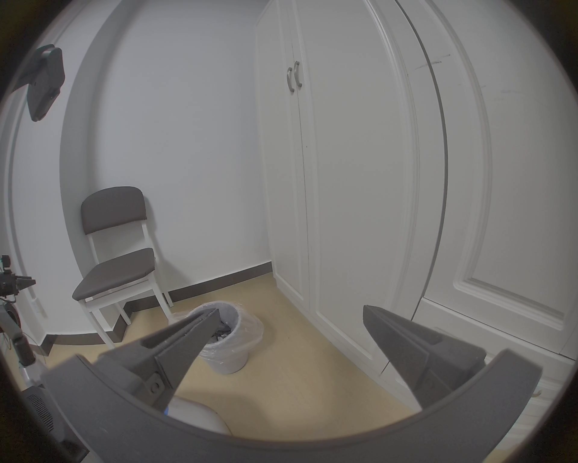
I want to know how far the point at (420, 201) is from the camera. Round it.
~9 in.
How far into the scene is the point at (215, 244), counting from the camera? Round it.
~38 in.
Please report the distance between the lens and the point at (287, 306). Round it.
~34 in.
Find the depth of the point at (163, 276). Round it.
~32 in.
Please compute the straight-line distance between the point at (163, 276) and the point at (215, 244). Round it.
~17 in.
Please tell me the depth of the point at (400, 310) as seen from the camera. Round it.
~12 in.
Report the depth value at the point at (314, 280). Round it.
~23 in.
